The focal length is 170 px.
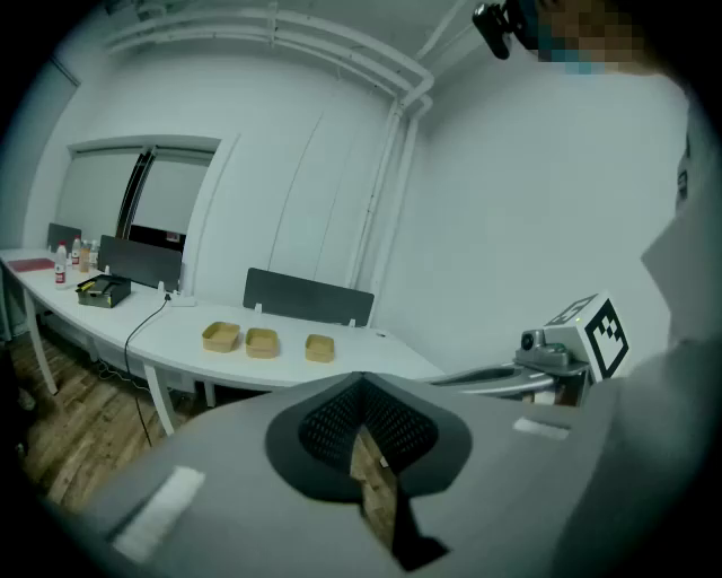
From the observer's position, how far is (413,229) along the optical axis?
123.1cm

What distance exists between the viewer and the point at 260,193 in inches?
35.34

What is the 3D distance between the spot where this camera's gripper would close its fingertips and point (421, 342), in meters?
0.977

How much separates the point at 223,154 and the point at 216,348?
3.795 feet

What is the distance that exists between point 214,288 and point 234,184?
26.08 inches

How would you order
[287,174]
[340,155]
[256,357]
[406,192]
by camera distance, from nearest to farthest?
[256,357] < [287,174] < [340,155] < [406,192]

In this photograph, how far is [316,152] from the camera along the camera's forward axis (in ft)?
3.215

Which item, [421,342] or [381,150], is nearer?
[421,342]

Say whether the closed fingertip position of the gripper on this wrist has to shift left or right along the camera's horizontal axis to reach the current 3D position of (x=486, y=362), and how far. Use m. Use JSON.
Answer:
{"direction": "right", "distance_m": 0.561}

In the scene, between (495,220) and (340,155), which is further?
(340,155)

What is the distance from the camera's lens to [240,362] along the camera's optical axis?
457 millimetres

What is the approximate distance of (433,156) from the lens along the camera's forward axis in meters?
1.163

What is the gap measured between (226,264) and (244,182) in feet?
1.743

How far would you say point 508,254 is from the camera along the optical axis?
2.082 feet

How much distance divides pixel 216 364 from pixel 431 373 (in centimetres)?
86.6

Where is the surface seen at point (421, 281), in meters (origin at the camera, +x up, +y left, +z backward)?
(0.047, -0.405, -1.083)

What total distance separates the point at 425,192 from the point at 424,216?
0.228m

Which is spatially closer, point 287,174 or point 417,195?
point 287,174

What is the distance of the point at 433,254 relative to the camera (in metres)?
1.030

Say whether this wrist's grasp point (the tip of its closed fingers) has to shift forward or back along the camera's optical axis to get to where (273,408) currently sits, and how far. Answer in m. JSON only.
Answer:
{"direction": "back", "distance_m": 0.054}

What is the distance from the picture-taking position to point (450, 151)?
1002 mm

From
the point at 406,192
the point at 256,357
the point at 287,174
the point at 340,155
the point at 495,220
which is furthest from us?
the point at 406,192

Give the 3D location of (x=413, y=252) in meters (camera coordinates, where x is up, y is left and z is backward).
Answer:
(0.265, -0.390, -1.191)

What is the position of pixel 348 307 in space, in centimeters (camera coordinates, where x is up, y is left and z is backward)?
(-12.4, 7.7, -110.4)

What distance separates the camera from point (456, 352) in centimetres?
76.7

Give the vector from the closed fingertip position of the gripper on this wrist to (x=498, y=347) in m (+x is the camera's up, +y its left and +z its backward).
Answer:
(-0.202, -0.595, -0.492)

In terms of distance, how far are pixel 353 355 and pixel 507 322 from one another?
27.59 inches
